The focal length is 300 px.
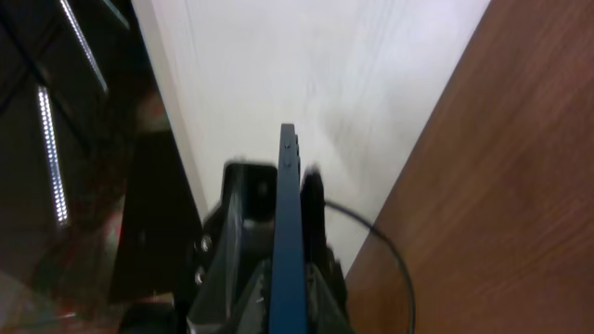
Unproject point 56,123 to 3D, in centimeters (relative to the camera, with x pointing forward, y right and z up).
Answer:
(104.9, -83.7, 14.8)

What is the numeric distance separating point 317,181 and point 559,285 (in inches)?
12.51

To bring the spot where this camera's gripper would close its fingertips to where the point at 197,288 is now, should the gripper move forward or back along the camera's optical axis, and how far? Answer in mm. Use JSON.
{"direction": "forward", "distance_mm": 73}

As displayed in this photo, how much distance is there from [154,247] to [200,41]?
999 millimetres

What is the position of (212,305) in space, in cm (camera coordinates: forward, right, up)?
(14.5, -4.0, -6.8)

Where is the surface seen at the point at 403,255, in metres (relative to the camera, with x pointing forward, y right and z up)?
(0.597, 0.216, -0.178)

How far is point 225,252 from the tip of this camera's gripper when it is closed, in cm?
5.5

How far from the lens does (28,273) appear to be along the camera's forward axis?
1.375 metres

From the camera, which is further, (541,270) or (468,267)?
(468,267)

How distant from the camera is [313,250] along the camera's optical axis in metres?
0.144

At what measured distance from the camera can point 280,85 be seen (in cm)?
39.6

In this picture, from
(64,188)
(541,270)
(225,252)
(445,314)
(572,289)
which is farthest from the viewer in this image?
(64,188)

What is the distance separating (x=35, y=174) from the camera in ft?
3.733

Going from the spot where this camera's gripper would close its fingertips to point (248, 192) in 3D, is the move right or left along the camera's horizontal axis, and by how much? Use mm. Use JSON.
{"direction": "left", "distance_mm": 35}

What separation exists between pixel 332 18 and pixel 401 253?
468 mm

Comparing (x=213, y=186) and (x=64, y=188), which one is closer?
(x=213, y=186)

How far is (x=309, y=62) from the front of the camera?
0.377m

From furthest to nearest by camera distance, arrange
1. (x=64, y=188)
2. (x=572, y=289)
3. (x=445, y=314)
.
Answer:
(x=64, y=188)
(x=445, y=314)
(x=572, y=289)

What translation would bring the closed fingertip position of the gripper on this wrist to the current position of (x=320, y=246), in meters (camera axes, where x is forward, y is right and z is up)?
(0.050, 0.013, -0.004)

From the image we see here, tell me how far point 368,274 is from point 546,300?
1.607 feet

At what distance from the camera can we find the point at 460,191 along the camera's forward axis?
16.67 inches

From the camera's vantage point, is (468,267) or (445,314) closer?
(468,267)

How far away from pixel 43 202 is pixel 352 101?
1368mm

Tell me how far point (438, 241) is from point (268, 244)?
1.274ft

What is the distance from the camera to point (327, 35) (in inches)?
13.87

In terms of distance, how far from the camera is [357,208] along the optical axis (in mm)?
663

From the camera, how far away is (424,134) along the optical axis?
1.625ft
